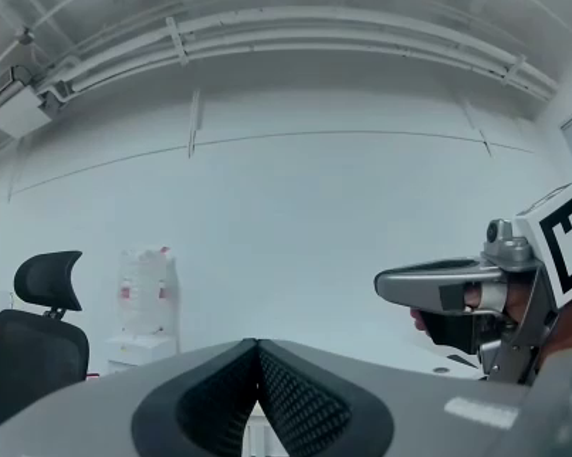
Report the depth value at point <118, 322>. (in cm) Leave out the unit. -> 82.9
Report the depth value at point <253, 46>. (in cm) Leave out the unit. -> 126.0
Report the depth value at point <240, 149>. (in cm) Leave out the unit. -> 140.0
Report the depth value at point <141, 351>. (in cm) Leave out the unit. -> 76.5
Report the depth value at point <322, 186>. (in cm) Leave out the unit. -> 132.8
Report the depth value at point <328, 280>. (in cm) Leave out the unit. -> 117.3
